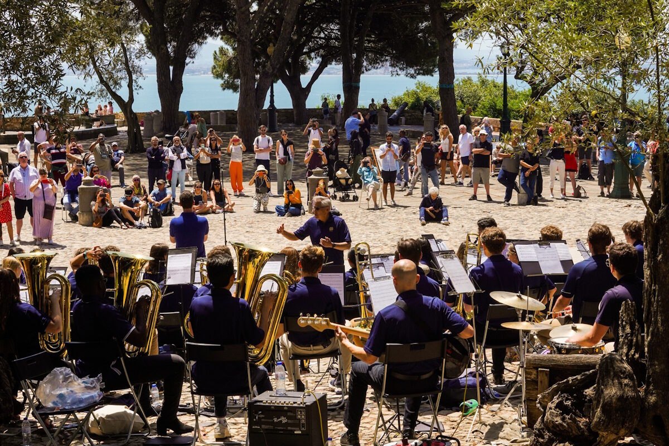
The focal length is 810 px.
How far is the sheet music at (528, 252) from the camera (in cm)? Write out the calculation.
Opposite edges: (515, 245), (538, 260)
True span ~ 28.7 cm
Span in the image = sqrt((538 - 515)**2 + (260 - 245)**2) = 27 px
Depth = focal length * true span / span in the image = 810 * 28.7 / 27 = 861.0 cm
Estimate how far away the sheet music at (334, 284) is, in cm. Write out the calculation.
Opposite edges: (343, 273), (343, 304)
True span ~ 30.9 cm
Span in the image = 304 - 273 = 31 px
Depth = focal length * true span / span in the image = 810 * 30.9 / 31 = 807.4 cm
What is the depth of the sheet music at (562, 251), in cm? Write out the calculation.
Opposite edges: (550, 243), (572, 259)
True span ~ 28.6 cm
Span in the image = sqrt((572 - 550)**2 + (259 - 243)**2) = 27 px
Depth = focal length * true span / span in the image = 810 * 28.6 / 27 = 858.0 cm
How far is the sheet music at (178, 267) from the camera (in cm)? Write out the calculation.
Opposite edges: (180, 253), (180, 284)
True span ~ 30.0 cm
Span in the image = 284 - 253 = 31 px
Depth = focal length * true span / span in the image = 810 * 30.0 / 31 = 783.9 cm
